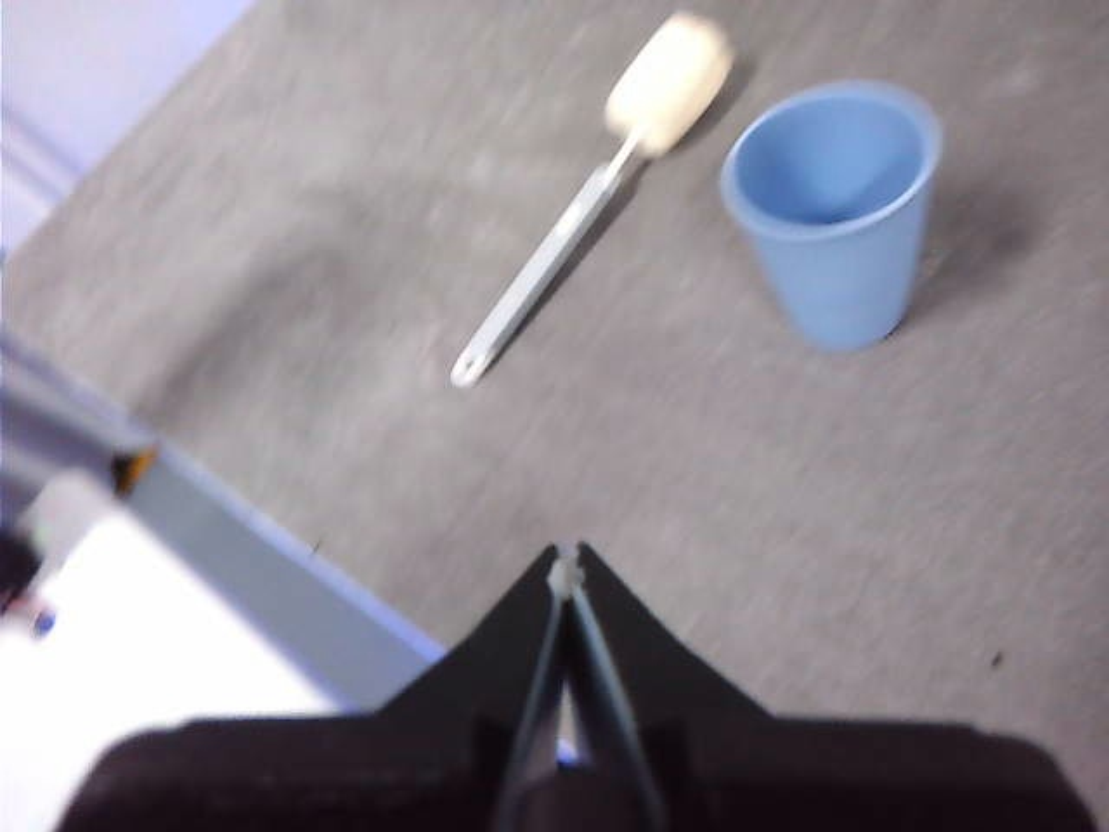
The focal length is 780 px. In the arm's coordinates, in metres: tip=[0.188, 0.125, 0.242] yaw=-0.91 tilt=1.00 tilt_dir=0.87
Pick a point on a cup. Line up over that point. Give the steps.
Cup: pixel (825, 181)
Where the gripper would land: (739, 788)
Offset right in the image ≈ 0.079 m
Offset up in the image ≈ 0.246 m
Image right, in the arm's axes = (cos(yaw), sin(yaw)) = (cos(-0.91), sin(-0.91)) = (0.614, -0.790)
Image up, in the arm's axes = (-sin(yaw), cos(yaw)) = (0.790, 0.614)
Move = offset right × image right + offset up × image up = 0.079 × (0.614, -0.790) + 0.246 × (0.790, 0.614) = (0.243, 0.089) m
Goal = tip + move = (0.188, 0.125) + (0.243, 0.089) = (0.431, 0.214) m
Distance to move = √(0.243² + 0.089²) = 0.259 m
Lined up before moving (within 0.02 m)? 0.259 ≥ 0.02, so no
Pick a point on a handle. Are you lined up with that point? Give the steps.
Handle: pixel (598, 189)
Where the gripper would land: (739, 788)
Offset right in the image ≈ -0.044 m
Offset up in the image ≈ 0.334 m
Image right, in the arm's axes = (cos(yaw), sin(yaw)) = (cos(-0.91), sin(-0.91)) = (0.614, -0.790)
Image up, in the arm's axes = (-sin(yaw), cos(yaw)) = (0.790, 0.614)
Move = offset right × image right + offset up × image up = -0.044 × (0.614, -0.790) + 0.334 × (0.790, 0.614) = (0.237, 0.240) m
Goal = tip + move = (0.188, 0.125) + (0.237, 0.240) = (0.425, 0.365) m
Distance to move = √(0.237² + 0.240²) = 0.337 m
Lined up (within 0.02 m)? 0.337 ≥ 0.02, so no
